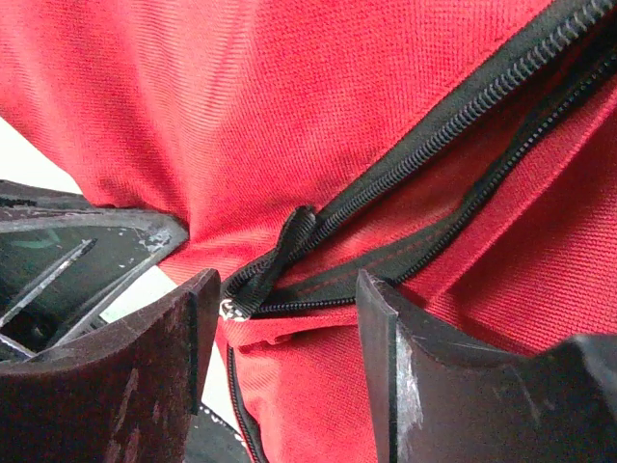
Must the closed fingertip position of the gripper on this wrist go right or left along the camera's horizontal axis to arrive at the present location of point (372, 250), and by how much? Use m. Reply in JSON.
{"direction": "right", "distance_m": 0.029}

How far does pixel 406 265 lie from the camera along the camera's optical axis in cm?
13.6

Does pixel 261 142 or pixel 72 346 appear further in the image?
pixel 261 142

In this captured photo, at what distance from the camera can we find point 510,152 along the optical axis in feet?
0.373

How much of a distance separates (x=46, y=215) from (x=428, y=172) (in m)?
0.141

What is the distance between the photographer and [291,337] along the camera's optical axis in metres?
0.175

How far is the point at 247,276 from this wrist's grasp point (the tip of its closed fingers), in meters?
0.018

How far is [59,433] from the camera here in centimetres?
5.6

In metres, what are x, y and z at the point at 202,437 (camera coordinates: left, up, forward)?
(0.082, -0.160, 0.323)

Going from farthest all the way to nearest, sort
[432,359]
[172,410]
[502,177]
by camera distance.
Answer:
[502,177] > [172,410] > [432,359]

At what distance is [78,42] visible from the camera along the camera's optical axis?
0.463 ft

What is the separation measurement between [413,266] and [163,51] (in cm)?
10.6

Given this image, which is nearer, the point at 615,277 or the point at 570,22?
the point at 570,22

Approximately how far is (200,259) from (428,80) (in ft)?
0.396

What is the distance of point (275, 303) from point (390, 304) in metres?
0.063

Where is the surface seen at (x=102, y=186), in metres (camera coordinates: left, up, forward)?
(0.082, 0.018, 0.164)

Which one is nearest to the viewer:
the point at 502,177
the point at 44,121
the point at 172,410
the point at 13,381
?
the point at 13,381

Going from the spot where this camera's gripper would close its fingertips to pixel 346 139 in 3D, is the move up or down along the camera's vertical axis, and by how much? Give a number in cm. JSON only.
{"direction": "up", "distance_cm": 4.5}

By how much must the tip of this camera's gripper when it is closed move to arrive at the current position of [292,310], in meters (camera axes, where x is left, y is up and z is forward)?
(-0.001, -0.012, 0.008)

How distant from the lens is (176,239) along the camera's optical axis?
0.177 m

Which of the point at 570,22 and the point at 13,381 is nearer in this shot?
the point at 13,381

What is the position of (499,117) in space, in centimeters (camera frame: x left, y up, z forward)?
(-5.0, 3.0, 11.0)

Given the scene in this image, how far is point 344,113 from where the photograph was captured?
0.118 m

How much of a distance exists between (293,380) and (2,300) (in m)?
0.123

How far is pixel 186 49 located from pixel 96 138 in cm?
5.5

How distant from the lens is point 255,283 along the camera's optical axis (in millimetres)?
155

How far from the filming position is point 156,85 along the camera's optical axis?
0.143 meters
